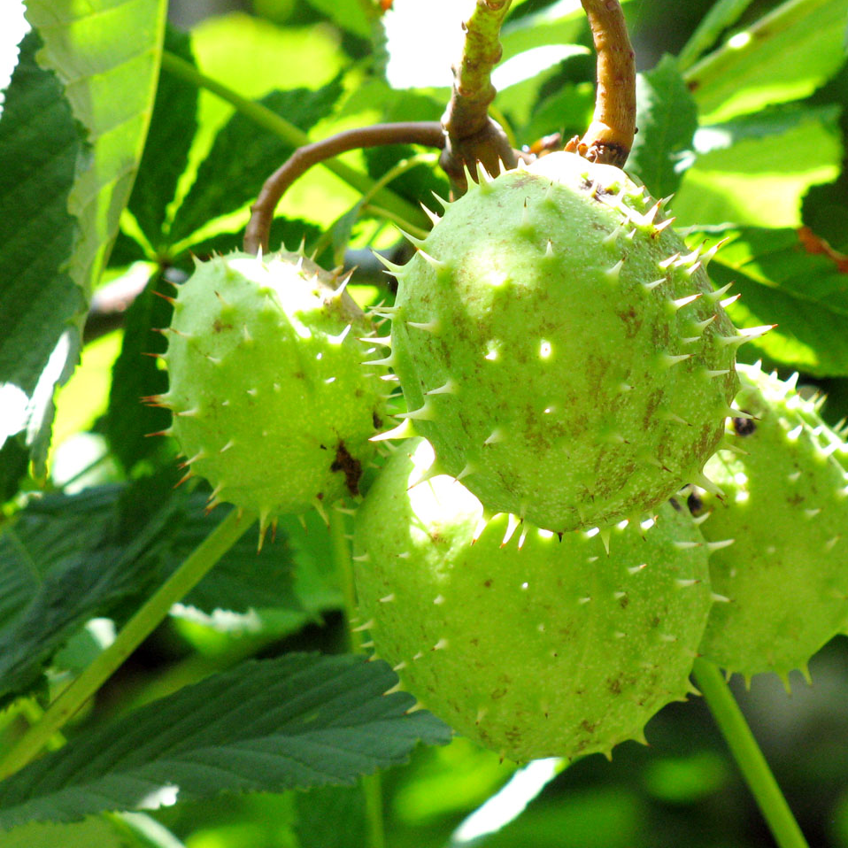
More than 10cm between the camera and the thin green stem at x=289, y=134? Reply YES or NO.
YES
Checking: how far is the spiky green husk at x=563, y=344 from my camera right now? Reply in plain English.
Looks like 18.7cm.
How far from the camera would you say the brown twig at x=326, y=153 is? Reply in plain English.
That's 24.7cm.
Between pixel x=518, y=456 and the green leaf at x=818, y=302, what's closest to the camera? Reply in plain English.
The closer one is pixel x=518, y=456.
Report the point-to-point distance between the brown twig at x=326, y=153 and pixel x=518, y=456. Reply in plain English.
Best guess: 7.9cm.
